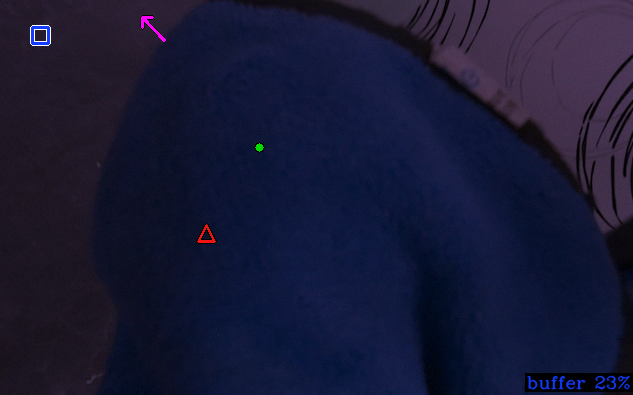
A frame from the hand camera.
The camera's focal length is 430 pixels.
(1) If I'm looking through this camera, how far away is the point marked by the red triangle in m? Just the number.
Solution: 0.064
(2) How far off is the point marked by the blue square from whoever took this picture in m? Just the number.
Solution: 0.313
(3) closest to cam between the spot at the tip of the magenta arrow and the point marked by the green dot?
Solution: point marked by the green dot
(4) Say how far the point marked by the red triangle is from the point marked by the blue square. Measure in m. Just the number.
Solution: 0.317
